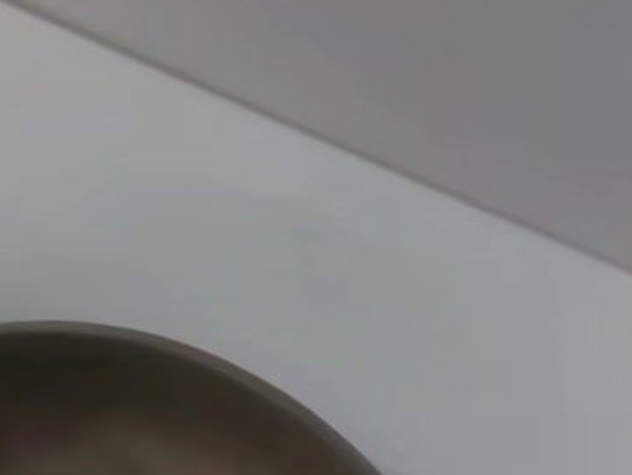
Query: From the camera's point of view, which is nearer: the spot at x=99, y=103 or the spot at x=342, y=359? Answer in a sentence.
Result: The spot at x=342, y=359 is closer to the camera.
